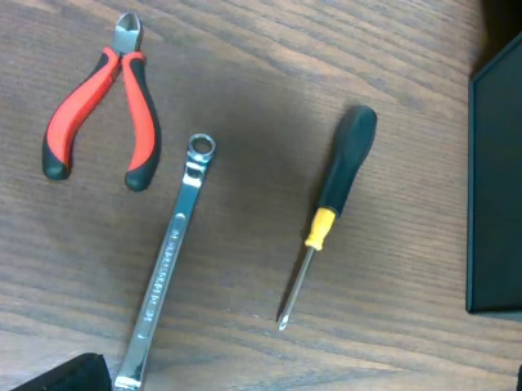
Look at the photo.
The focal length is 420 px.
Suppose the screwdriver at [359, 121] and the pliers at [122, 55] switched positions. On which side of the screwdriver at [359, 121] would the pliers at [122, 55] then be, right or left? -> right
To drag the silver wrench at [127, 386] away from the screwdriver at [359, 121], should I pull it leftward in the picture? -> yes
What sign is the pliers at [122, 55]'s horizontal offset from centre if rightward counts as positive, positive or negative? -> negative
